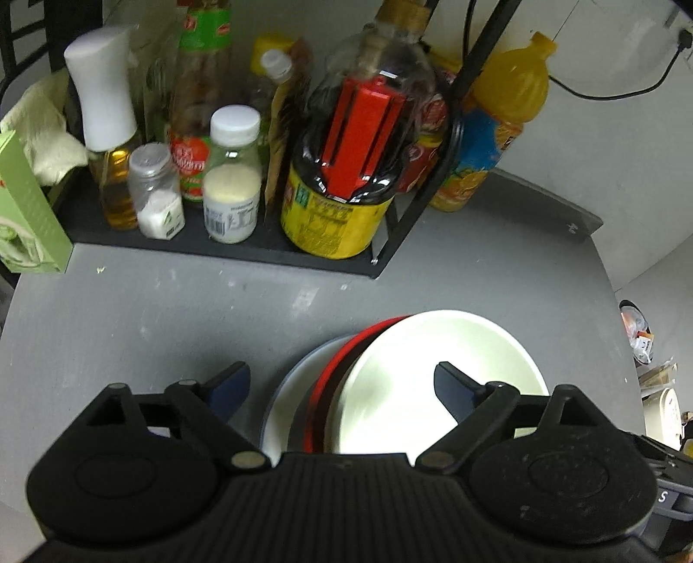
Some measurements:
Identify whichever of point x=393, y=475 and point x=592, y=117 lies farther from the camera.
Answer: Depth comparison of point x=393, y=475 and point x=592, y=117: the farther is point x=592, y=117.
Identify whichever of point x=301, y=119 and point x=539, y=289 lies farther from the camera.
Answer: Depth comparison of point x=301, y=119 and point x=539, y=289: the farther is point x=539, y=289.
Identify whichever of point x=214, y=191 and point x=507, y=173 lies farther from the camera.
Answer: Depth comparison of point x=214, y=191 and point x=507, y=173: the farther is point x=507, y=173.
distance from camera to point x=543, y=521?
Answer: Point x=543, y=521 appears at a camera distance of 3.7 cm.
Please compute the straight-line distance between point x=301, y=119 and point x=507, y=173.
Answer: distance from point x=301, y=119 to point x=507, y=173 is roughly 38.9 cm
